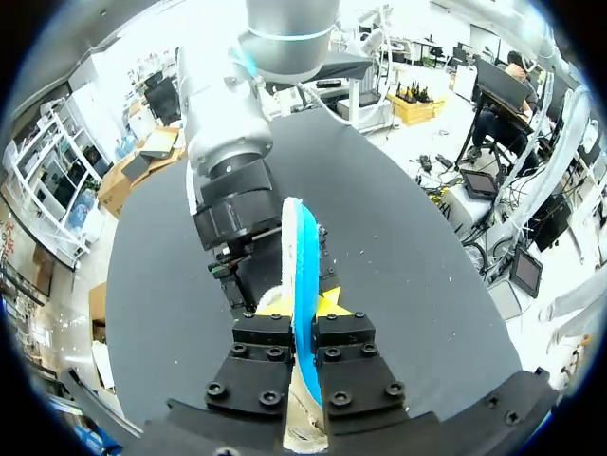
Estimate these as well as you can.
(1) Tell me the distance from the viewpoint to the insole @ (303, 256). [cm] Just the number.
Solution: 9
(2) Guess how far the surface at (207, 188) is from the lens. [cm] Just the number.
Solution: 17
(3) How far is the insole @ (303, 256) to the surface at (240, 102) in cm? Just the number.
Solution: 17
